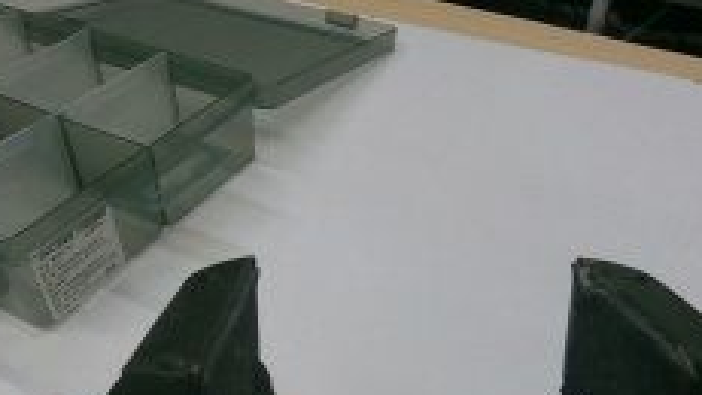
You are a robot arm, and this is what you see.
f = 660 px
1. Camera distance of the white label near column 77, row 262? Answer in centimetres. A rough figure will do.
23 centimetres.
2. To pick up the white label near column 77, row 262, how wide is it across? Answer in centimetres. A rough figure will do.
roughly 3 centimetres
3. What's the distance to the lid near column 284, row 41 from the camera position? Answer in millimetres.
That's 396 millimetres.
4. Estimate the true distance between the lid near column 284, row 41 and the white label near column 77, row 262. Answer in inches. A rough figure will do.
They're about 9 inches apart.
